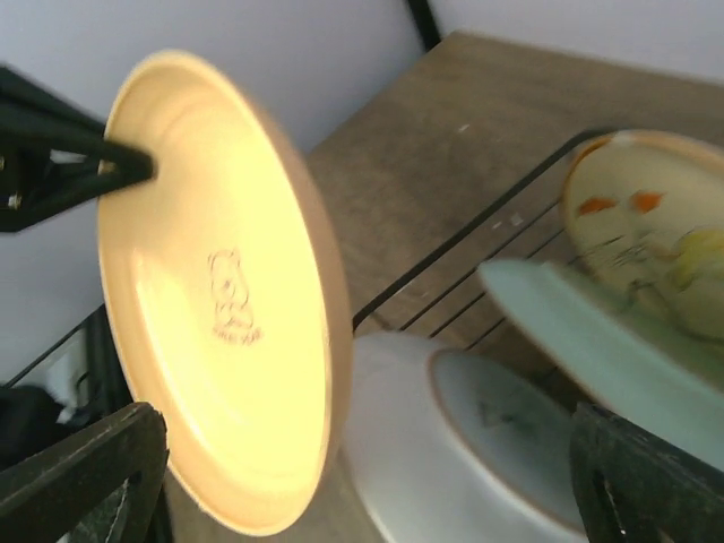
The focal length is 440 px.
Prompt: Find the real distance, not the image one, between the small cream bowl at [453, 453] and the tan plate at [215, 294]. Use millimetres. Roughly is fine. Digits only.
Response: 135

Prompt: The point at [542, 223] and the mint green plate at [589, 338]: which of them is farther from the lens?
Response: point at [542, 223]

Prompt: Depth to the small cream bowl at [453, 453], please. Use millimetres. Roughly is fine. Digits only.
Response: 189

Prompt: Does the tan plate at [215, 294] lie farther from the camera than the point at [598, 465]?
Response: yes

Prompt: please estimate depth for the point at [658, 35]
Use millimetres. Roughly is fine. Digits only.
Response: 453

